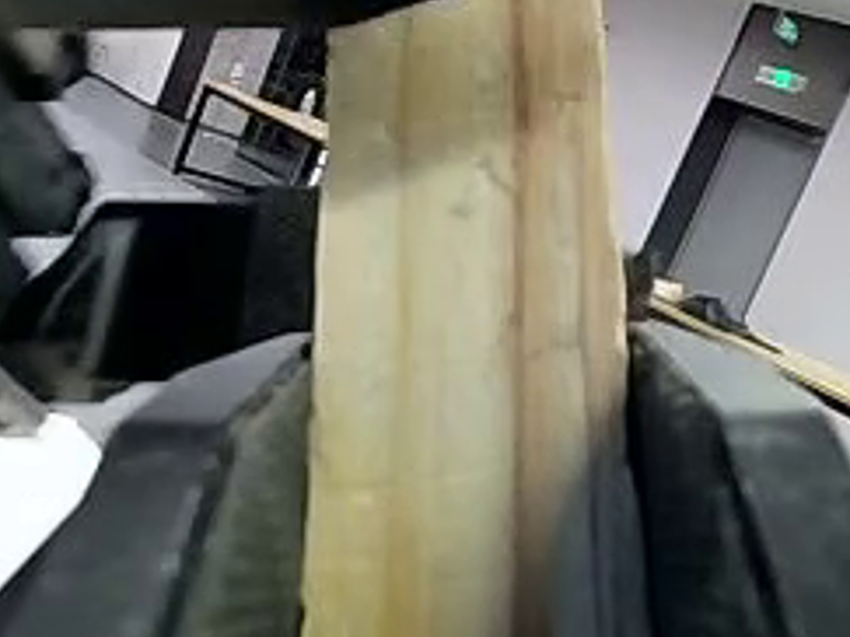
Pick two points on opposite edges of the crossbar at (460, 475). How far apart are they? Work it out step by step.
Physical size ≈ 2.5 cm
Opposite edges: (309, 475), (624, 475)
Size in pixels = 624 − 309 = 315 px
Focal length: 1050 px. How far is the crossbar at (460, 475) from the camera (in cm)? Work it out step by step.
Distance from the camera = focal length × physical size ÷ size in pixels = 1050 × 2.5 ÷ 315 = 8.3 cm
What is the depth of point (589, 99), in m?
0.10
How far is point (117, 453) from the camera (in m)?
0.07
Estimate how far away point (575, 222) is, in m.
0.10
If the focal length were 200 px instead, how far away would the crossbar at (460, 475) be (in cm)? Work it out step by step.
Distance from the camera = focal length × physical size ÷ size in pixels = 200 × 2.5 ÷ 315 = 1.6 cm
